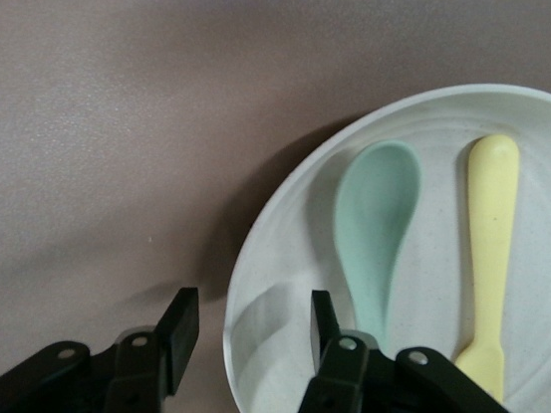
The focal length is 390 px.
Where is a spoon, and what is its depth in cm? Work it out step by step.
Pixel: (378, 189)
Edge pixels: (352, 304), (389, 141)
Span in the image = sqrt((389 - 352)^2 + (304 - 141)^2) = 167 px
Real span ≈ 7.5 cm
Depth = focal length * real span / span in the image = 390 * 7.5 / 167 = 17.5 cm
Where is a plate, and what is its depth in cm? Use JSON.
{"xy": [287, 259], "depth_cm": 17.4}
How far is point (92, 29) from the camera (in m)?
0.14
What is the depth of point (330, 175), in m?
0.17
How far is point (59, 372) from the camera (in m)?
0.10
